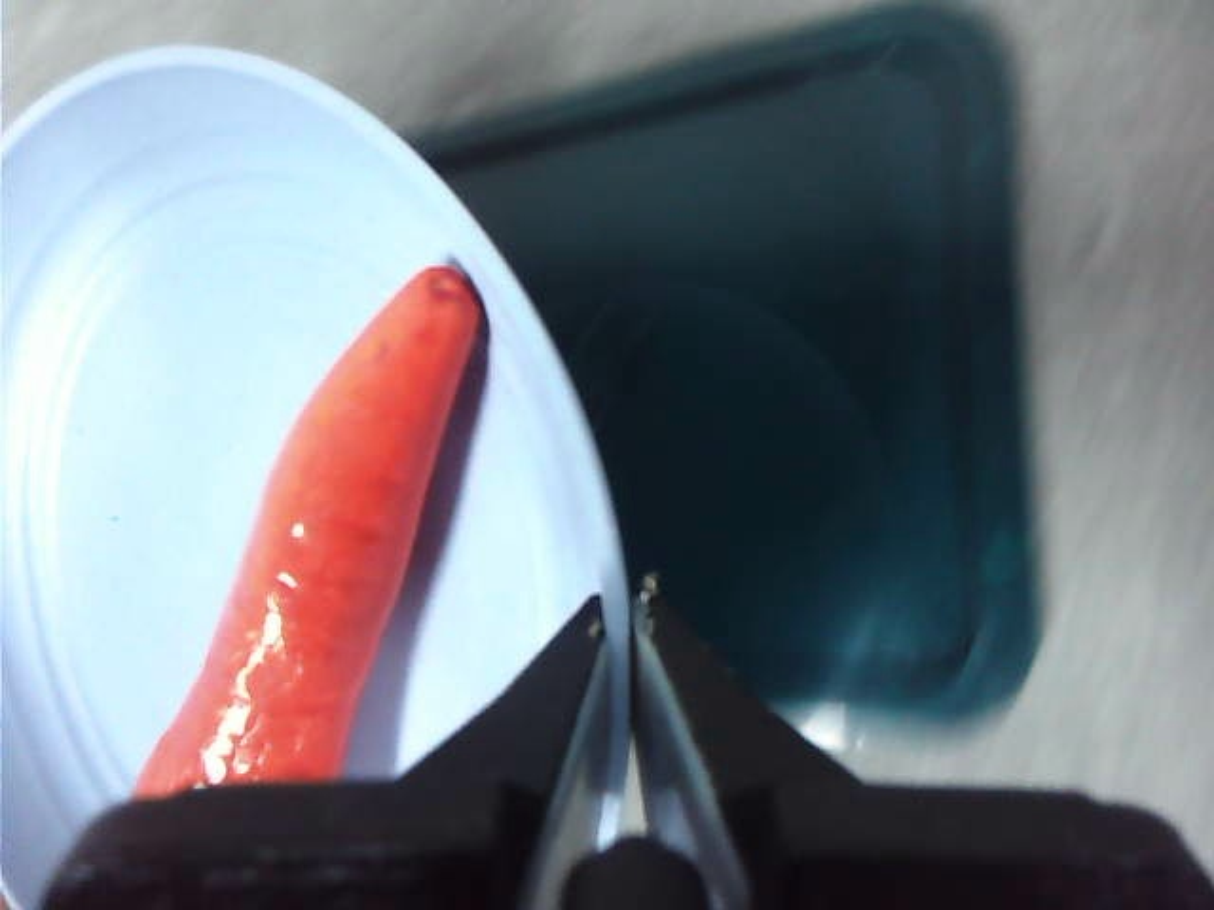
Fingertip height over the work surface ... 99 mm
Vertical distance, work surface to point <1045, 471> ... 0 mm
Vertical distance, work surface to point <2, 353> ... 89 mm
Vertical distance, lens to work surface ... 213 mm
